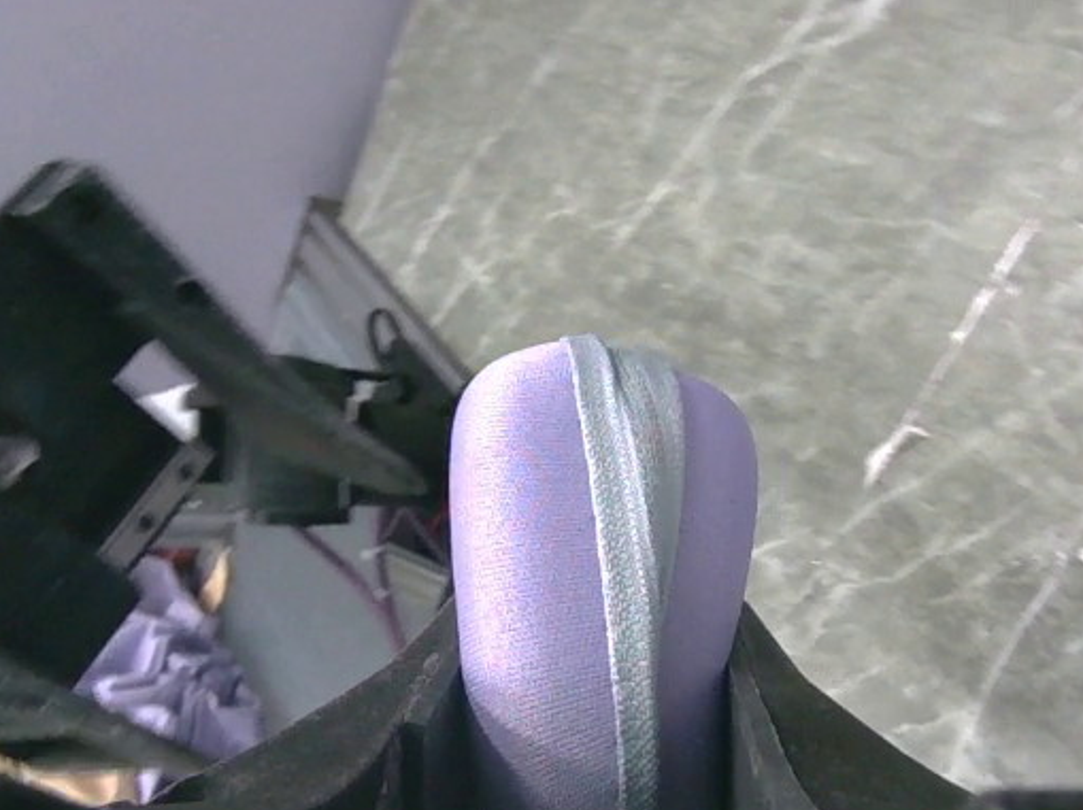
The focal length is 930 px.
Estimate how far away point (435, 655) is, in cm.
11.2
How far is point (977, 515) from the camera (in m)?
0.332
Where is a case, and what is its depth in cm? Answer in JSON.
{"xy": [524, 545], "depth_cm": 10.7}
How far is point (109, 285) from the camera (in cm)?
24.4
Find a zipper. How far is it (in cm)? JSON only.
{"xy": [628, 589], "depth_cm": 10.4}
